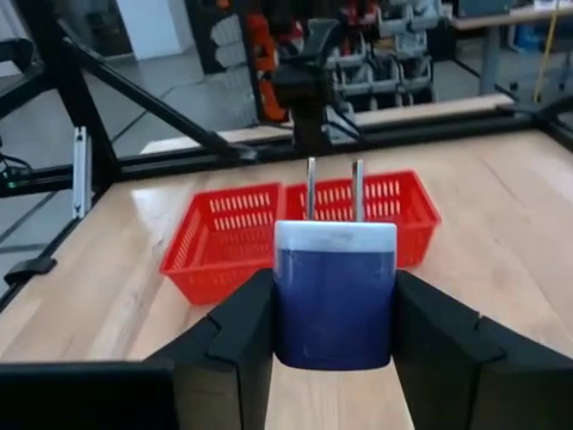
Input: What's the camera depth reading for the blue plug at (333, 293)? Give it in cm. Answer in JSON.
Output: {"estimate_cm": 8.7}
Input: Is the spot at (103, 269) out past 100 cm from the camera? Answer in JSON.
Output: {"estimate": false}
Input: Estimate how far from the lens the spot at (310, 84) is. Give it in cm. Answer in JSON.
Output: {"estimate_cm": 57.7}
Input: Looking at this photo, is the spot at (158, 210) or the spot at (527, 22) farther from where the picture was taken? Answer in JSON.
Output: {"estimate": "spot at (527, 22)"}
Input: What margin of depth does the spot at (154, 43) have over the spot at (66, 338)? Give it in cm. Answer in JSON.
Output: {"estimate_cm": 380.8}
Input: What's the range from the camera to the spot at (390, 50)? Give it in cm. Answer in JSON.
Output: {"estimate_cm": 205.7}
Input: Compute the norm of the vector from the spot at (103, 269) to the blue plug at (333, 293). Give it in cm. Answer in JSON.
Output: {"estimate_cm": 46.1}
